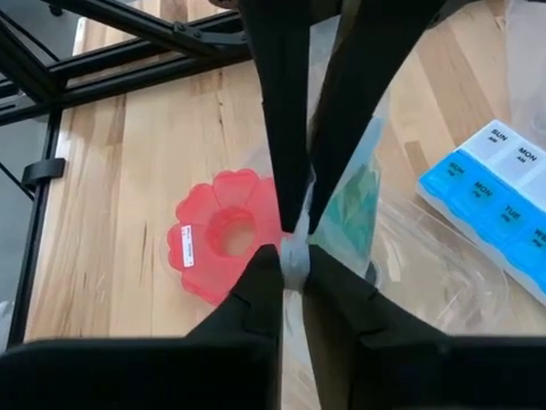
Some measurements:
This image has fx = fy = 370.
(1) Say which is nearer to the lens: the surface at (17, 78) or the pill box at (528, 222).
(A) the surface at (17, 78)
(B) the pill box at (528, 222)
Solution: B
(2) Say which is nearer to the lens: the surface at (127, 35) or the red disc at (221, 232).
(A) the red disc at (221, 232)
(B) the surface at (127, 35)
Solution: A
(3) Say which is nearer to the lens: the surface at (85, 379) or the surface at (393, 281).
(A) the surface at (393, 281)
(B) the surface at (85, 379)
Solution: B
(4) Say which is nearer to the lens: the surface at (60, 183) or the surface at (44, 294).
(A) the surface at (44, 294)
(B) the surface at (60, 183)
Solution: A
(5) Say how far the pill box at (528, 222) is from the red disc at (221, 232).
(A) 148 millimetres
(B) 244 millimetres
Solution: B
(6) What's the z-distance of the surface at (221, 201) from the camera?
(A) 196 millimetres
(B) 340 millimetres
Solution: B
